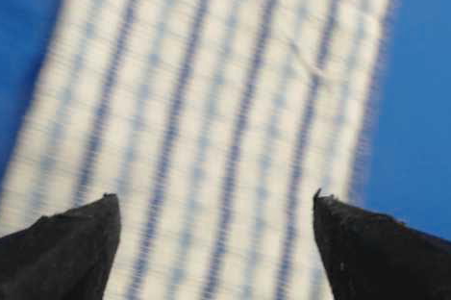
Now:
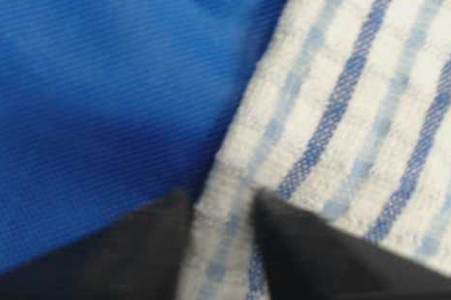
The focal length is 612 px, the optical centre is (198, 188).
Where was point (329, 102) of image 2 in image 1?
[84, 141]
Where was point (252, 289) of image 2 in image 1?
hidden
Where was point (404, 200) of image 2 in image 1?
[154, 208]
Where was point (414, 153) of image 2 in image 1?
[156, 172]
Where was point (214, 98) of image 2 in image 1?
out of view
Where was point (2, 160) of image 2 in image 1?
out of view
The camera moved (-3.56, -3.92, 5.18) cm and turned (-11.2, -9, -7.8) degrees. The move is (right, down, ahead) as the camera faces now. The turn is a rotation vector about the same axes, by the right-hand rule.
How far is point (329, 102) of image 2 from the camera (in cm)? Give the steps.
Same point in image 1: (84, 141)
Lens distortion: small
Without the rotation = (84, 141) rotated by (11.2, 9, 7.8) degrees = (195, 10)
Shift in x = 195 - 329 = -134 px
Pixels from centre = 195 - 198 = -3 px
Depth = (focal length · move right - pixels from centre · move ahead) / shift = (612 · (-3.56) - (-3) · 5.18) / (-134) = (-2178.72 - (-15.54)) / (-134) = -2163.18 / (-134) = 16.1 cm
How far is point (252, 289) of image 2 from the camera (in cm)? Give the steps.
Same point in image 1: hidden, so can't triangulate
Depth by eye ≈ 17.5 cm
